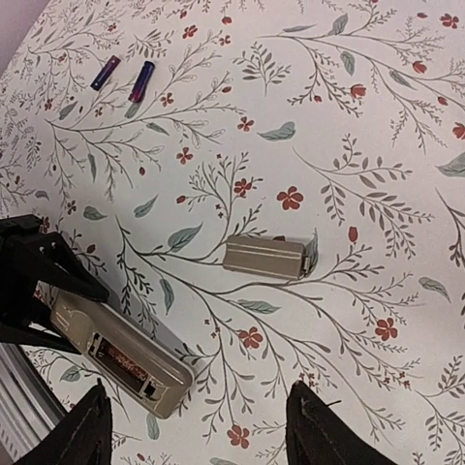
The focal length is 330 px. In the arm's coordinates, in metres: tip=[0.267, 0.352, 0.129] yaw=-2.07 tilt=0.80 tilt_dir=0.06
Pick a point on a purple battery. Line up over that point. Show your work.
Purple battery: at (112, 62)
Going straight down, the gripper lands at: (287, 345)
Offset right in the picture ≈ -0.154 m
Offset up in the picture ≈ 0.278 m
Picture right, in the arm's axes = (cos(yaw), sin(yaw)) = (cos(-2.07), sin(-2.07)) = (-0.479, -0.878)
Picture up, in the arm's axes = (-sin(yaw), cos(yaw)) = (0.878, -0.479)
Move = offset right × picture right + offset up × picture up = -0.154 × (-0.479, -0.878) + 0.278 × (0.878, -0.479) = (0.318, 0.002) m
Goal = tip + move = (0.267, 0.352) + (0.318, 0.002) = (0.585, 0.354) m
Length of the move = √(0.318² + 0.002²) = 0.318 m
Lined up to begin with (within 0.02 m)? 0.318 ≥ 0.02, so no
